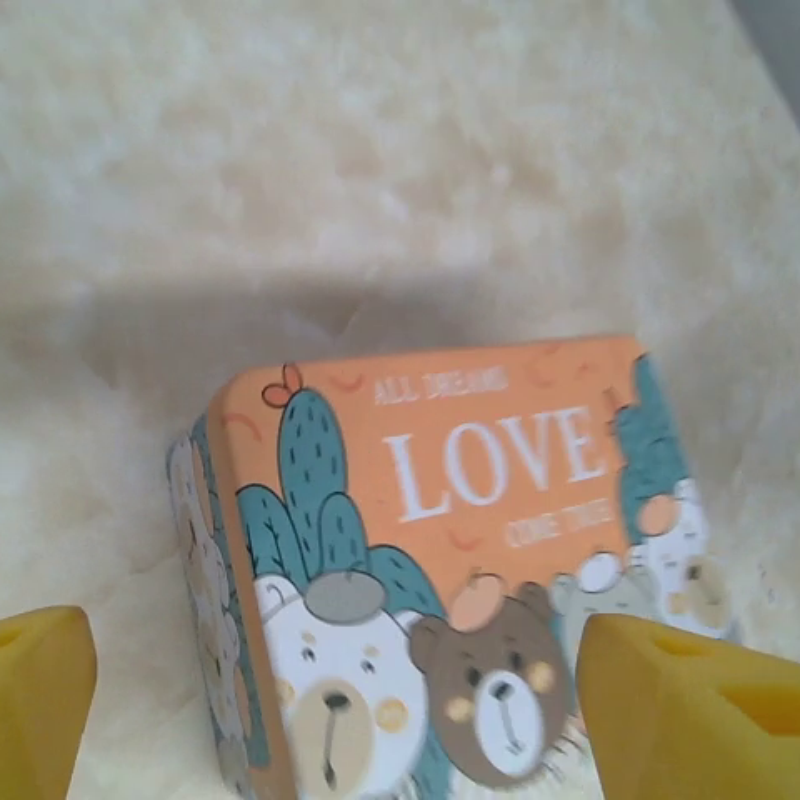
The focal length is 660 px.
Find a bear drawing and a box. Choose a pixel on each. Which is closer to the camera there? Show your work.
Bear drawing: at (350, 687), depth ≈ 16.3 cm
Box: at (410, 525), depth ≈ 18.3 cm
Compare the depths: 16.3 < 18.3
Closer: bear drawing
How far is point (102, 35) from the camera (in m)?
0.268
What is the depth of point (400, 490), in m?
0.185
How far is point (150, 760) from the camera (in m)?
0.204
